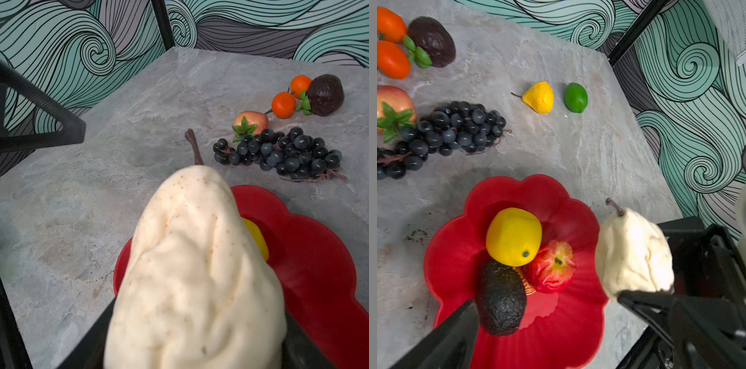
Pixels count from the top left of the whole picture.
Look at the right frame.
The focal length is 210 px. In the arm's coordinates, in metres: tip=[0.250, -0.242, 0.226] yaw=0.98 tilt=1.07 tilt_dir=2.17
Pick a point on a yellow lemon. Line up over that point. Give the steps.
Yellow lemon: at (514, 236)
Spot straight below the gripper: (470, 309)
Error right in the picture ≈ 0.018 m
Error up in the picture ≈ 0.071 m
Picture right, in the arm's axes = (cos(yaw), sin(yaw)) = (cos(0.98), sin(0.98)) = (0.557, 0.830)
Picture up, in the arm's axes = (-sin(yaw), cos(yaw)) = (-0.830, 0.557)
Move = error right × picture right + error up × picture up = 0.018 × (0.557, 0.830) + 0.071 × (-0.830, 0.557) = (-0.049, 0.054) m
Goal = tip + move = (0.250, -0.242) + (-0.049, 0.054) = (0.201, -0.188) m
Length of the move = √((-0.049)² + 0.054²) = 0.073 m
Lined up before moving (within 0.02 m)? 0.073 ≥ 0.02, so no
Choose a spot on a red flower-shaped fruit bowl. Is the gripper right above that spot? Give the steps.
Red flower-shaped fruit bowl: at (563, 322)
Spot straight below the gripper: (470, 309)
Error right in the picture ≈ 0.124 m
Error up in the picture ≈ -0.016 m
Picture right, in the arm's axes = (cos(yaw), sin(yaw)) = (cos(0.98), sin(0.98)) = (0.557, 0.830)
Picture up, in the arm's axes = (-sin(yaw), cos(yaw)) = (-0.830, 0.557)
Move = error right × picture right + error up × picture up = 0.124 × (0.557, 0.830) + (-0.016) × (-0.830, 0.557) = (0.082, 0.094) m
Goal = tip + move = (0.250, -0.242) + (0.082, 0.094) = (0.332, -0.148) m
Length of the move = √(0.082² + 0.094²) = 0.125 m
Lined up (within 0.02 m)? 0.125 ≥ 0.02, so no
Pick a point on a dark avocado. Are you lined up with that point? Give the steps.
Dark avocado: at (501, 297)
Spot straight below the gripper: (470, 309)
Error right in the picture ≈ 0.018 m
Error up in the picture ≈ 0.012 m
Picture right, in the arm's axes = (cos(yaw), sin(yaw)) = (cos(0.98), sin(0.98)) = (0.557, 0.830)
Picture up, in the arm's axes = (-sin(yaw), cos(yaw)) = (-0.830, 0.557)
Move = error right × picture right + error up × picture up = 0.018 × (0.557, 0.830) + 0.012 × (-0.830, 0.557) = (0.000, 0.022) m
Goal = tip + move = (0.250, -0.242) + (0.000, 0.022) = (0.250, -0.220) m
Length of the move = √(0.000² + 0.022²) = 0.022 m
Lined up (within 0.02 m)? 0.022 ≥ 0.02, so no
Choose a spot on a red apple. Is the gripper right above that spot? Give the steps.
Red apple: at (552, 266)
Spot straight below the gripper: (470, 309)
Error right in the picture ≈ 0.075 m
Error up in the picture ≈ 0.044 m
Picture right, in the arm's axes = (cos(yaw), sin(yaw)) = (cos(0.98), sin(0.98)) = (0.557, 0.830)
Picture up, in the arm's axes = (-sin(yaw), cos(yaw)) = (-0.830, 0.557)
Move = error right × picture right + error up × picture up = 0.075 × (0.557, 0.830) + 0.044 × (-0.830, 0.557) = (0.005, 0.087) m
Goal = tip + move = (0.250, -0.242) + (0.005, 0.087) = (0.255, -0.155) m
Length of the move = √(0.005² + 0.087²) = 0.087 m
Lined up (within 0.02 m)? 0.087 ≥ 0.02, so no
